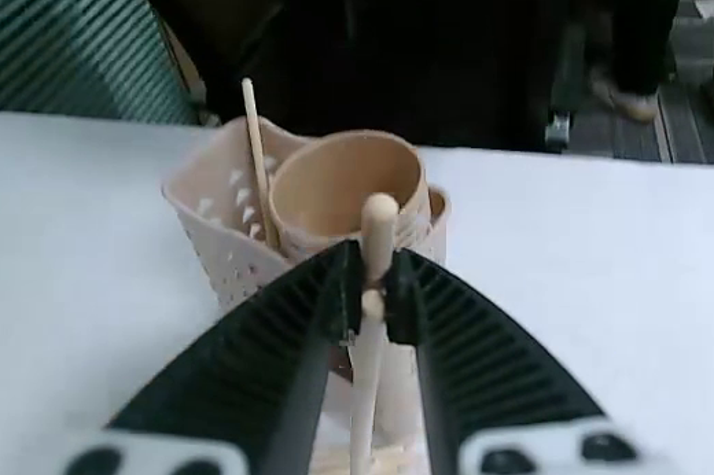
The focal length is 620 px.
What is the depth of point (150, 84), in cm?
124.6
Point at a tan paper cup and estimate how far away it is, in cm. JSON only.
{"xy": [321, 187], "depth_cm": 32.9}
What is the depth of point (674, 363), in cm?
40.4
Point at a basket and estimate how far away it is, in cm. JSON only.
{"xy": [212, 191], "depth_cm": 36.2}
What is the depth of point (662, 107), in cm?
177.4
